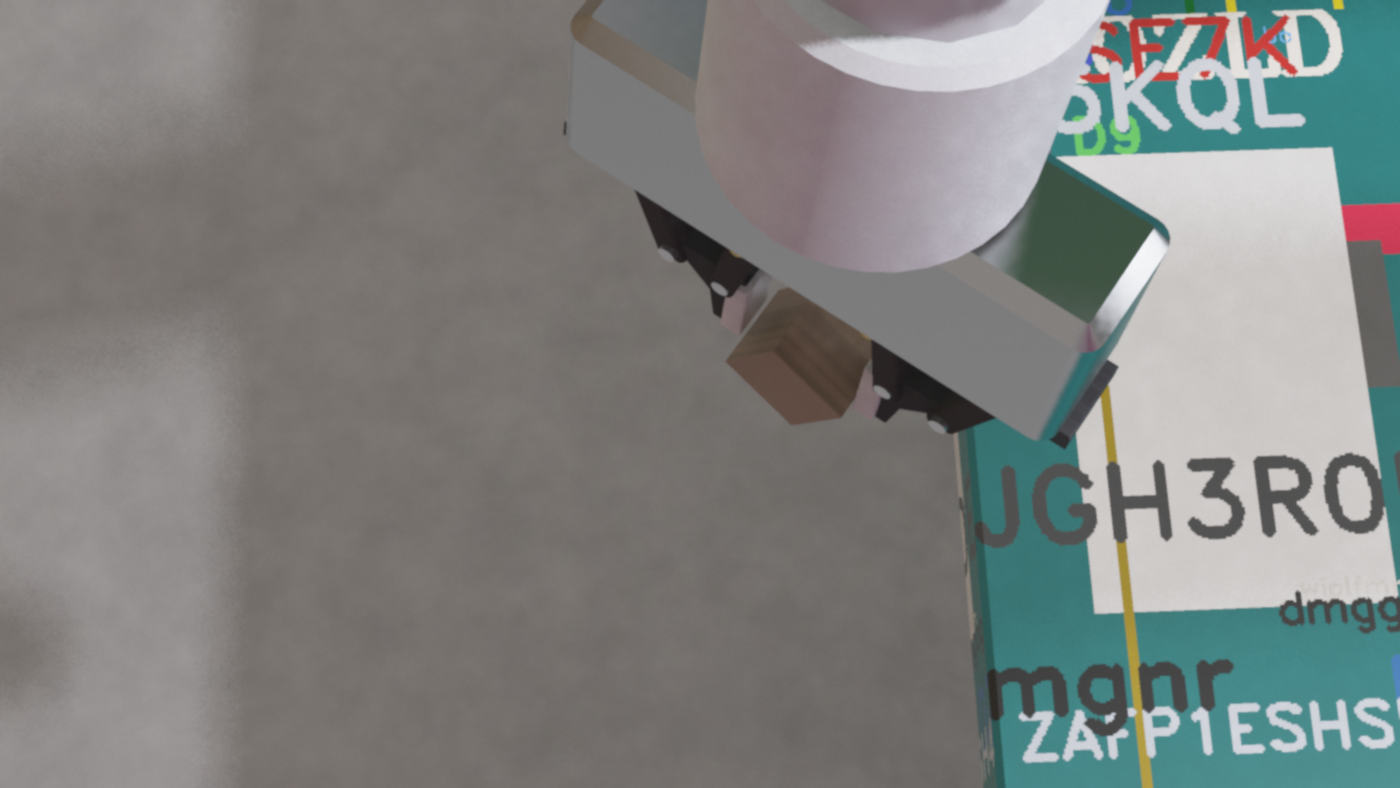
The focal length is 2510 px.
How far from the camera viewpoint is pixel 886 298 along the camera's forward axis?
0.517m

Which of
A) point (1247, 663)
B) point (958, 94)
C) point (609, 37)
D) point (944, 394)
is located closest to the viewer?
point (958, 94)

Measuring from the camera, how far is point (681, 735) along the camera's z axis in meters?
1.516

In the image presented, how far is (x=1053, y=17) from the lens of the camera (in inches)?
16.71

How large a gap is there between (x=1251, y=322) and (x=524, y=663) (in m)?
0.888

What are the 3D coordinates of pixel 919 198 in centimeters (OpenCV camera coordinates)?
(4.0, -3.6, 45.6)

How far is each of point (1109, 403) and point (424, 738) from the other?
890 millimetres

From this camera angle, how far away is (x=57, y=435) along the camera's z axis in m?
1.579

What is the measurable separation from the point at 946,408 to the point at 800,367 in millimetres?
39

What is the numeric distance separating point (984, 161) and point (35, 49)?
1.335 meters

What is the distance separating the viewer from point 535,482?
157.2cm

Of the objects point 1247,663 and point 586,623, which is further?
point 586,623

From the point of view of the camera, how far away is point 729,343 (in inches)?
63.26

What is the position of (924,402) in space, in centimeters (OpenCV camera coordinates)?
(5.2, 0.2, 57.6)

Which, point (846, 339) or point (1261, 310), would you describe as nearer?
point (846, 339)

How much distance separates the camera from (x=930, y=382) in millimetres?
575

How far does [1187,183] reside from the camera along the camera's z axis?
718 mm

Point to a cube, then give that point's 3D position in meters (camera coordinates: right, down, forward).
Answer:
(802,359), at (0.024, -0.008, 0.589)
